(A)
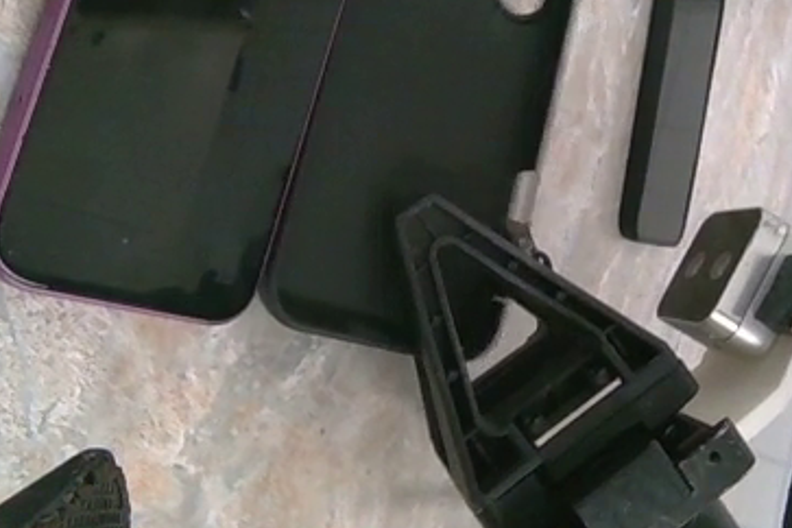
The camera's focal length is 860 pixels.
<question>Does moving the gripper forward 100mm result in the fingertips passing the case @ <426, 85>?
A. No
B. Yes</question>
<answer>A</answer>
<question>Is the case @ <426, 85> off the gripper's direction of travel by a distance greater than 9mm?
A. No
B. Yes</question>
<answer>B</answer>
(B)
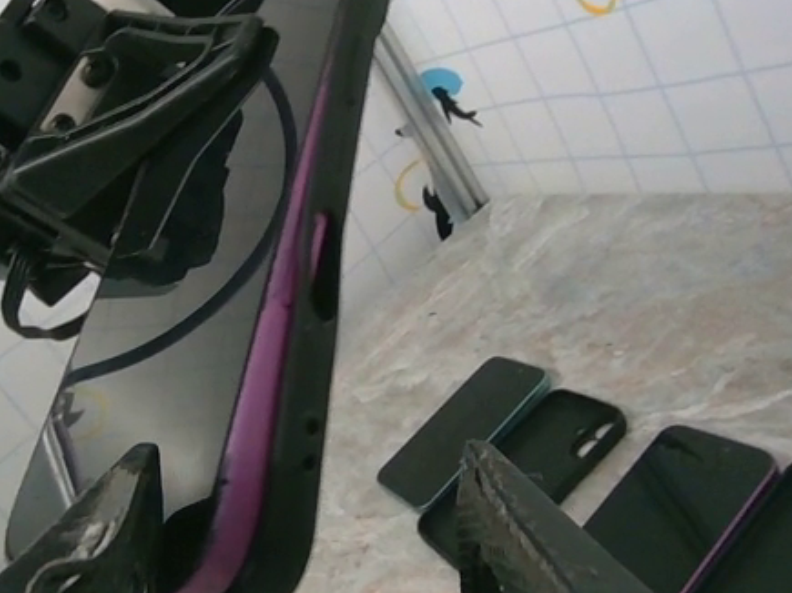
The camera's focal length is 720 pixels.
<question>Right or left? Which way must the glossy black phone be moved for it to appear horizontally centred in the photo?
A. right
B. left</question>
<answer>B</answer>
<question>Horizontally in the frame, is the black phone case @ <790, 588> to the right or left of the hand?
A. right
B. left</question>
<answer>A</answer>
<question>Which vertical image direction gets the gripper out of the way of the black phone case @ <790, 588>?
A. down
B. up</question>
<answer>B</answer>
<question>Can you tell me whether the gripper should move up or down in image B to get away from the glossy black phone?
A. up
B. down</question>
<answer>A</answer>
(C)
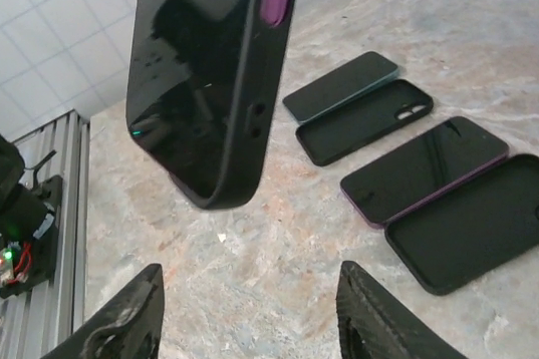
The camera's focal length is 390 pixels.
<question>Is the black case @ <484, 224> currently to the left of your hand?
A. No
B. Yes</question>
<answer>A</answer>
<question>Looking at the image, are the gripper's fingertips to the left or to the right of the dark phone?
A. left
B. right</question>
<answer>A</answer>
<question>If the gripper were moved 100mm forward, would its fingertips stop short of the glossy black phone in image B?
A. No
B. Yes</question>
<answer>B</answer>
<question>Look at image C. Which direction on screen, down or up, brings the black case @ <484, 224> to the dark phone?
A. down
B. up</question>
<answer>B</answer>
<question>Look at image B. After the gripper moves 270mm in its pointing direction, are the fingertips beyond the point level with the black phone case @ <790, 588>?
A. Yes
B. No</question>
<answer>A</answer>
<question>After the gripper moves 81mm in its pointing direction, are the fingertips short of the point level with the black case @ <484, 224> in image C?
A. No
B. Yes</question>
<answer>B</answer>
